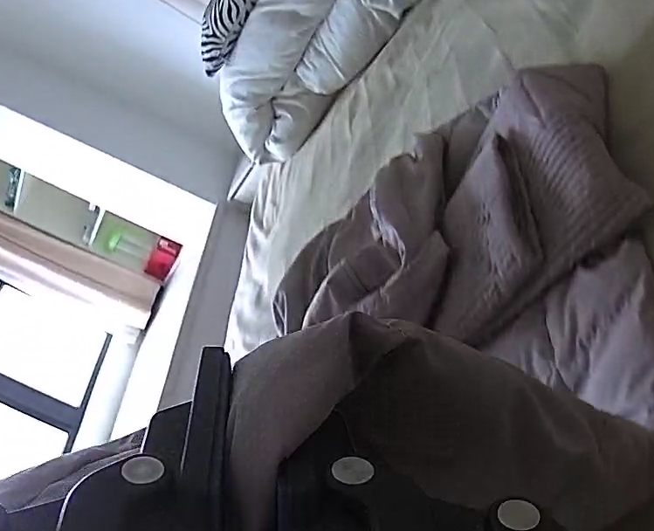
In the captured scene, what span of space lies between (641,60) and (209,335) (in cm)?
167.2

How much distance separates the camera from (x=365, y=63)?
1.033 metres

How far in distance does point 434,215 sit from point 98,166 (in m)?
2.007

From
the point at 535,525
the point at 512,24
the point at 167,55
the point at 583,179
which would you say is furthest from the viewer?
the point at 167,55

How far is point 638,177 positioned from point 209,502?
0.354 m

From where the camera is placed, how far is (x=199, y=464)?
8.3 centimetres

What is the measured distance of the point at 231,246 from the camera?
2.123m

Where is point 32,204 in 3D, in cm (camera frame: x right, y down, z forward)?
(-147.7, -29.3, 241.8)

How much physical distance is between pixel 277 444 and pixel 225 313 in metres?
1.875

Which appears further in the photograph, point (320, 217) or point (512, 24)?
point (320, 217)

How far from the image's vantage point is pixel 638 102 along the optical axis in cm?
34.3

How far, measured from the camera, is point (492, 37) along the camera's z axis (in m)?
0.598

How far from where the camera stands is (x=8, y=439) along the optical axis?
6.795 feet

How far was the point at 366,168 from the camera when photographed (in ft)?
2.636

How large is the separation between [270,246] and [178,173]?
1.328 meters

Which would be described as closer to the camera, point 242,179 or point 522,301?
point 522,301

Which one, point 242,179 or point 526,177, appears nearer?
point 526,177

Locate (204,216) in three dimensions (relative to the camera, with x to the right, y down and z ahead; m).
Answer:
(-0.527, -0.212, 2.281)

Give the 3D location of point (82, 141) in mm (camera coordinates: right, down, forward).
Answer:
(-1017, -518, 2049)

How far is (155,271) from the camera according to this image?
2.611 m

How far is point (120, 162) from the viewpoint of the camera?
6.904 feet

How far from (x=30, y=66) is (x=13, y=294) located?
46.34 inches

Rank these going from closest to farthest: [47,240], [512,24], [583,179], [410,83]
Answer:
[583,179], [512,24], [410,83], [47,240]
